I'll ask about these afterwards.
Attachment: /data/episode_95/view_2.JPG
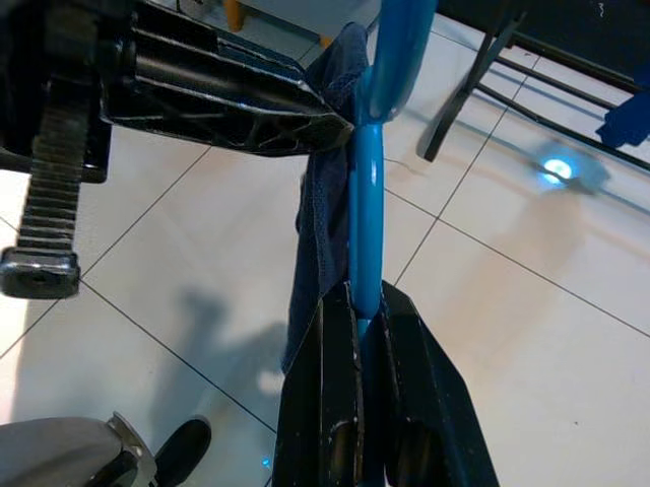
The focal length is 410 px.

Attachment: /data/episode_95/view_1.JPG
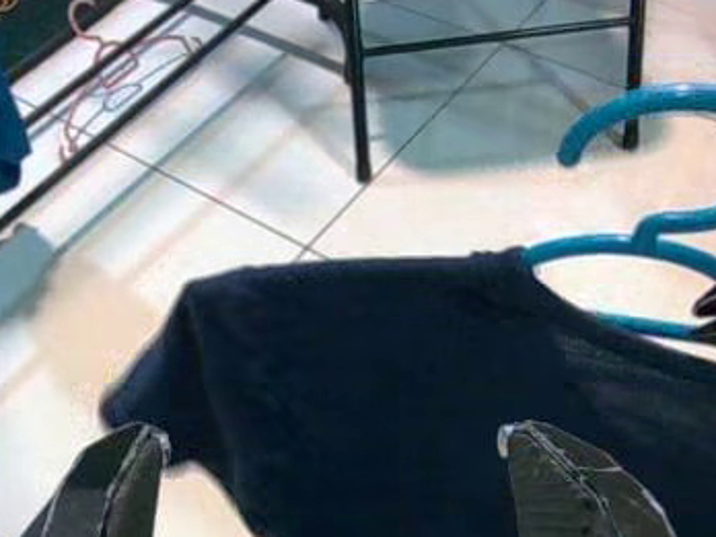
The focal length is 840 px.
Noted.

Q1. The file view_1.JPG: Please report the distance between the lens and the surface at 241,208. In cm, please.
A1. 114.9

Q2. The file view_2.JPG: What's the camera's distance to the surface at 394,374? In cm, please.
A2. 6.9

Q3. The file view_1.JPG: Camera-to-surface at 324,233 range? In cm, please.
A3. 112.4

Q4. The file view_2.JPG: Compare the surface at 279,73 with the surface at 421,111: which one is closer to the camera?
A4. surface at 279,73

